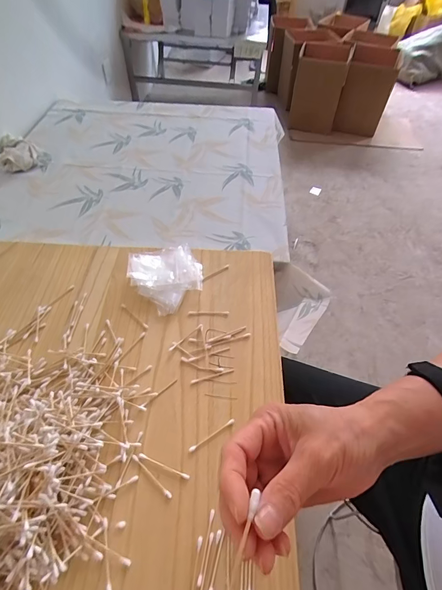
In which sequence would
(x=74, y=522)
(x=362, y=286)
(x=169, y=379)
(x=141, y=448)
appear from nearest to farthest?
(x=74, y=522) < (x=141, y=448) < (x=169, y=379) < (x=362, y=286)

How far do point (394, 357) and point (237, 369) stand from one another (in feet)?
2.409

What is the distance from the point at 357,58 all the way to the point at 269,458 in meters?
1.983

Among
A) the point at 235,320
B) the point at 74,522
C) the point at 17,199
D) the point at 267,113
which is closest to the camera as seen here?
the point at 74,522

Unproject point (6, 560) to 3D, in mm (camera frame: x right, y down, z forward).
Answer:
(-220, 272, 342)

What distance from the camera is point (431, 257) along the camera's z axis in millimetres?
1328

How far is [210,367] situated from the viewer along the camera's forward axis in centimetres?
51.5

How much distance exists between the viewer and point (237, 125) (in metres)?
1.073

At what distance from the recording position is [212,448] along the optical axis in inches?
17.46

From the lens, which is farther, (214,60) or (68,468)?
(214,60)

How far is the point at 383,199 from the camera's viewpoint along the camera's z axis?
1.522 metres

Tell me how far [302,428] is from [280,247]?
21.32 inches

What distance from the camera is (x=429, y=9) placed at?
1.996 meters

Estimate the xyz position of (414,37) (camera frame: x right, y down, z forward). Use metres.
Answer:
(1.124, -1.498, 1.939)

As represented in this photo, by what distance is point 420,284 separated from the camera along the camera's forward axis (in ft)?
4.091

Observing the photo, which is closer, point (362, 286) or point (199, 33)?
point (362, 286)

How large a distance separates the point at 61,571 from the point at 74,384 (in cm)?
21.5

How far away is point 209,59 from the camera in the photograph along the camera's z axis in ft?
7.090

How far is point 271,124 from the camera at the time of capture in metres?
1.118

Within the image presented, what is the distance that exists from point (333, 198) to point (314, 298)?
928 mm

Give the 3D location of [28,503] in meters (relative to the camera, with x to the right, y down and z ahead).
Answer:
(-0.208, 0.224, 0.359)

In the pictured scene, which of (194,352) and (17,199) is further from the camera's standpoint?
(17,199)

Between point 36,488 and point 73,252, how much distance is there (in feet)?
1.363
